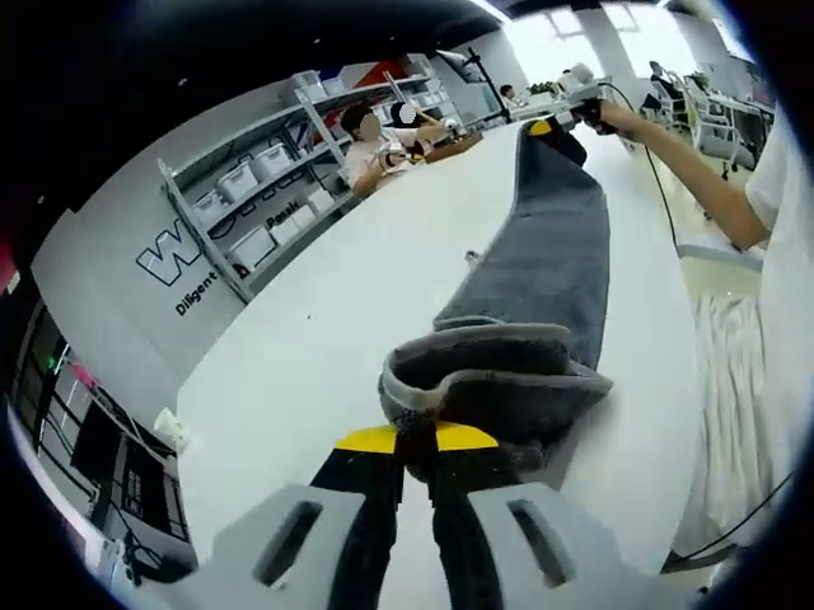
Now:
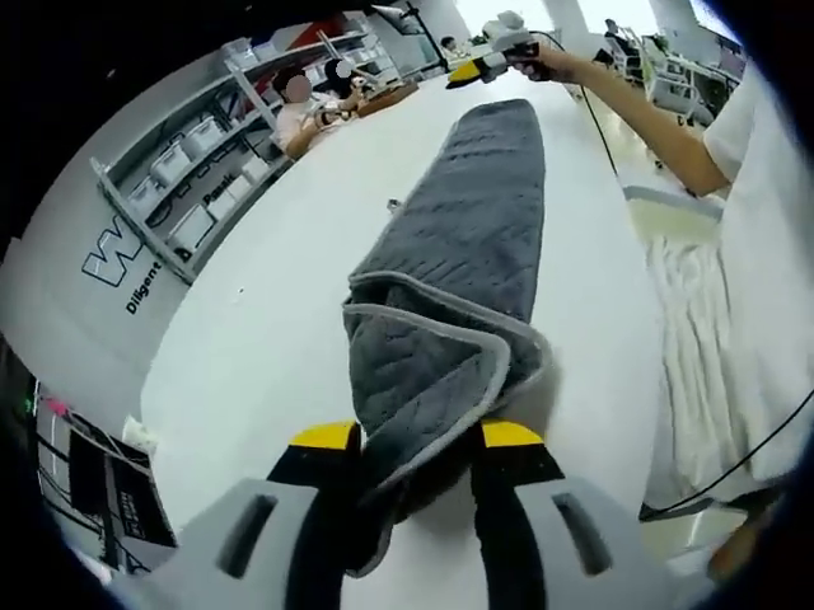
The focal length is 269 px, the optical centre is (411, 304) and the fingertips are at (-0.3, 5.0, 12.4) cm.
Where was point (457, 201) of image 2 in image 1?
[532, 258]
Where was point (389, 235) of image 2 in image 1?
[469, 286]
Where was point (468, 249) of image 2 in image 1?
[543, 305]
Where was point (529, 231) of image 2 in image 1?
[597, 291]
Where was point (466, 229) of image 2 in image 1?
[541, 286]
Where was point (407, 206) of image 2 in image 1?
[486, 259]
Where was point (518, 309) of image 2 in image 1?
[586, 362]
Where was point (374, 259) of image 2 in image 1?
[456, 307]
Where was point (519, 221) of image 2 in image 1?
[588, 281]
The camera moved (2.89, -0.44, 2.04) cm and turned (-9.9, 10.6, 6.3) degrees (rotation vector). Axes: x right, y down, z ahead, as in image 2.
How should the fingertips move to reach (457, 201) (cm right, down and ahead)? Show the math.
Same point in image 1: (532, 258)
Lens distortion: too large to triangulate
Estimated depth ≈ 28.8 cm
Right of the camera ≈ 5.2 cm
Down from the camera ≈ -11.8 cm
From the fingertips = (right, down, depth) − fingertips = (5.2, -11.8, 28.8) − (-0.3, 5.0, 12.4) = (5.5, -16.8, 16.4) cm
Would closing now pinch that exact spot? no
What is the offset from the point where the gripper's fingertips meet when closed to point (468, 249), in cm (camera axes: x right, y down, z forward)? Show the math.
Same point in image 1: (543, 305)
Lens distortion: too large to triangulate
Estimated depth ≈ 23.6 cm
Right of the camera ≈ 5.1 cm
Down from the camera ≈ -5.0 cm
From the fingertips = (right, down, depth) − fingertips = (5.1, -5.0, 23.6) − (-0.3, 5.0, 12.4) = (5.4, -10.0, 11.2) cm
Would closing now pinch that exact spot? no
